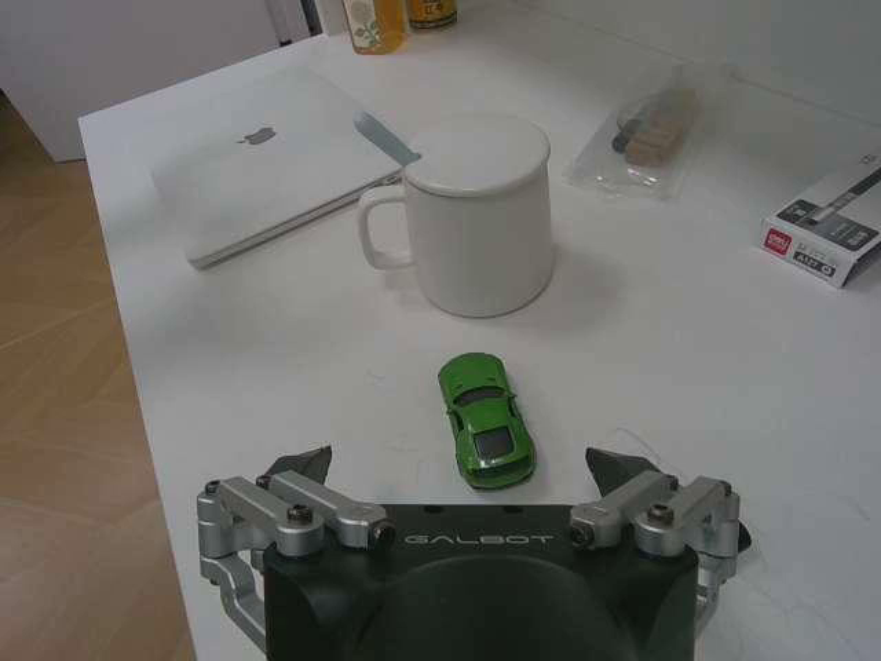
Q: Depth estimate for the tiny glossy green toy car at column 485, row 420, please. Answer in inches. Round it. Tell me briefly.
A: 11 inches, roughly.
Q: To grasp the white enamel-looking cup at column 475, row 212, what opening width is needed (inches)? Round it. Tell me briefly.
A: Probably around 4 inches.
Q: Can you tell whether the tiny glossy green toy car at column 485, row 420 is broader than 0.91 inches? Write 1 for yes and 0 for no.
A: 1
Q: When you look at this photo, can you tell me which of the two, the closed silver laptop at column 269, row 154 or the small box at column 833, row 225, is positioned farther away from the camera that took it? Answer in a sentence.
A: The closed silver laptop lies farther out.
